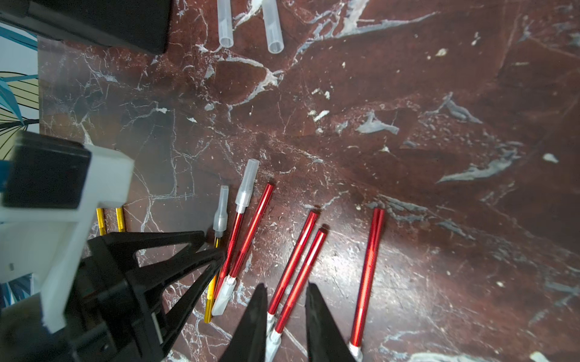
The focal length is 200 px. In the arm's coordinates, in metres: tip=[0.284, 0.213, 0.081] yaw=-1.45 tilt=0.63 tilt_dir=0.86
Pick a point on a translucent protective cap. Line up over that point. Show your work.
Translucent protective cap: pixel (220, 217)
Going straight down, the gripper lands at: (326, 246)
Error right in the image ≈ -0.100 m
Error up in the image ≈ 0.013 m
Image right, in the arm's axes = (cos(yaw), sin(yaw)) = (cos(-1.45), sin(-1.45)) = (0.121, -0.993)
Image up, in the arm's axes = (-sin(yaw), cos(yaw)) = (0.993, 0.121)
Move = error right * image right + error up * image up = -0.100 * (0.121, -0.993) + 0.013 * (0.993, 0.121) = (0.001, 0.101) m
Goal = tip + move = (0.284, 0.213) + (0.001, 0.101) = (0.285, 0.314) m
Distance to move = sqrt(0.001^2 + 0.101^2) = 0.101 m
Lined up before moving (within 0.02 m)? 0.101 >= 0.02, so no
